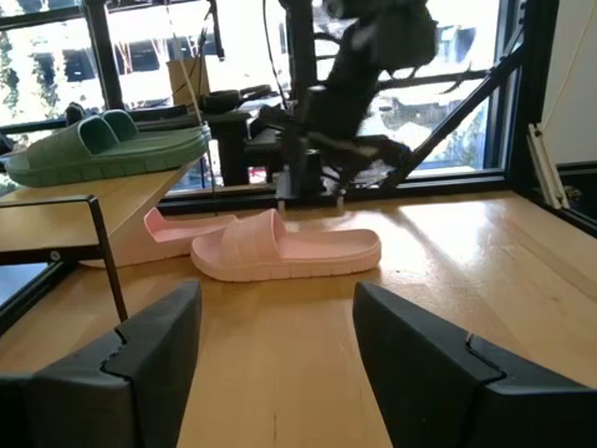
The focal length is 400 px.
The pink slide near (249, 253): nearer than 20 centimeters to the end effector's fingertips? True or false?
False.
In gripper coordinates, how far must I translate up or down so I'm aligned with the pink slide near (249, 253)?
Down: 15.1 centimeters.
